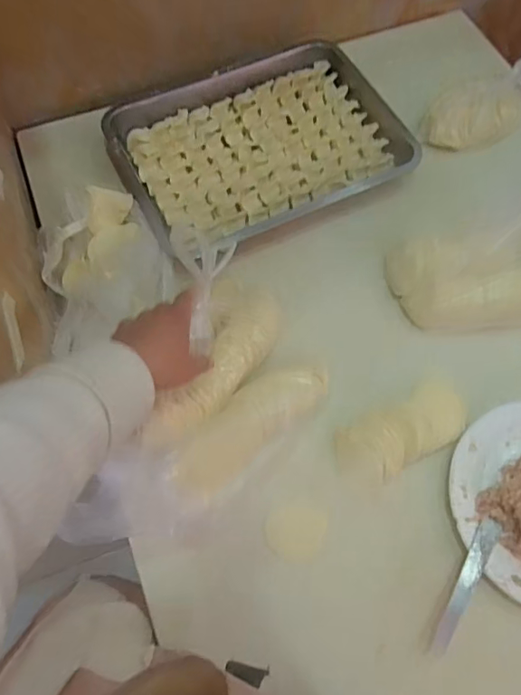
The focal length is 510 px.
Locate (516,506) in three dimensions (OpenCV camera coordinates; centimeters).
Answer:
(26.9, 16.7, 53.4)

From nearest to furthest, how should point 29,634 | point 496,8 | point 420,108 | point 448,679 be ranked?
1. point 29,634
2. point 448,679
3. point 420,108
4. point 496,8

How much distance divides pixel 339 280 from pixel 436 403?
19.7cm

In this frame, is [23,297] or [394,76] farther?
[394,76]

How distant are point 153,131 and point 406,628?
72.4cm

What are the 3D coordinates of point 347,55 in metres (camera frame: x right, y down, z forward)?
(0.138, -0.461, 0.802)

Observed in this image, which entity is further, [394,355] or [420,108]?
[420,108]

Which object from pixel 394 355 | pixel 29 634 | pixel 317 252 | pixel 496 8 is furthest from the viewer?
pixel 496 8

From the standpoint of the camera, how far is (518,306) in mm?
619

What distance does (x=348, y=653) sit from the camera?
1.662 feet

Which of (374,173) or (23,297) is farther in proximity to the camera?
(374,173)

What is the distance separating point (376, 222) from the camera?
69.1 cm

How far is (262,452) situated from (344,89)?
1.915ft

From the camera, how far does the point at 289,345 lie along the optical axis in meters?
0.621

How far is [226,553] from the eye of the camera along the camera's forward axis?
534 millimetres

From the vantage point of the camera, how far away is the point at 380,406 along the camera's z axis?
22.94 inches

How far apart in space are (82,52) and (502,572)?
885mm

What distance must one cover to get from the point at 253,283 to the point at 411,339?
0.207m

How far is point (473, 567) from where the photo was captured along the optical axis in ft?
1.723

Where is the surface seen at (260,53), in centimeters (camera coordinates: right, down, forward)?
(0.1, -48.8, 84.4)

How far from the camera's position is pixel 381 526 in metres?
0.544

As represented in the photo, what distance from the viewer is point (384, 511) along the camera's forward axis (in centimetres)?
54.8

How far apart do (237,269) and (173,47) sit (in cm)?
41.2
